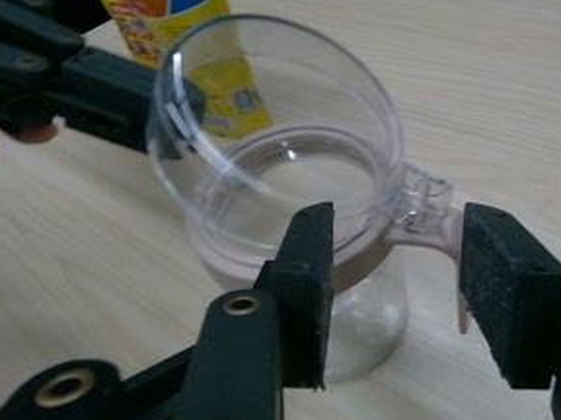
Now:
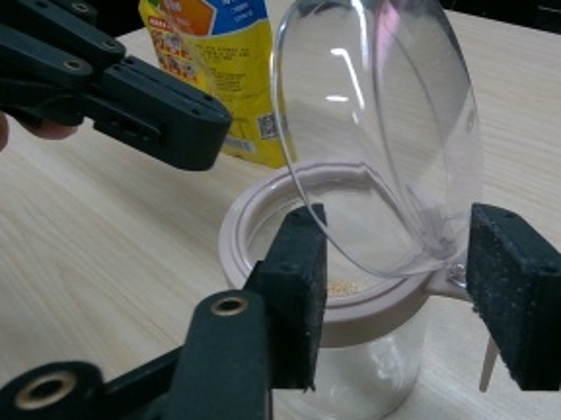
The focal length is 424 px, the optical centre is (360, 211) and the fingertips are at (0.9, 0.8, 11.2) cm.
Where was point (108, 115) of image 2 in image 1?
[74, 111]
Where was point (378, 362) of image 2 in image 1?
[365, 316]
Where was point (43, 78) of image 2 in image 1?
out of view
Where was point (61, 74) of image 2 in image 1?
[15, 73]
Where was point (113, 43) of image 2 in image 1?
[72, 35]
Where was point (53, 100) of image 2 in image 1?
[13, 101]
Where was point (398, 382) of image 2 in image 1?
[386, 333]
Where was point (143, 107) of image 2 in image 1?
[109, 98]
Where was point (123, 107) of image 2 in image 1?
[89, 101]
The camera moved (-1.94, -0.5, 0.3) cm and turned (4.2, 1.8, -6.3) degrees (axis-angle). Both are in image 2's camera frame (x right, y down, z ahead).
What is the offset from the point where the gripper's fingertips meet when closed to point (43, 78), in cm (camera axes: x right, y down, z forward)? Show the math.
Same point in image 1: out of view, so can't triangulate
Depth by eye ≈ 12.2 cm
Right of the camera = (x − centre x) × depth ÷ focal length = (43 − 360) × 12.2 ÷ 424 = -9.1 cm
Down from the camera = (y − centre y) × depth ÷ focal length = (78 − 211) × 12.2 ÷ 424 = -3.8 cm
From the fingertips = (right, down, depth) − fingertips = (-9.1, -3.8, 12.2) − (0.9, 0.8, 11.2) = (-10.0, -4.6, 1.0) cm
Between the fingers? no
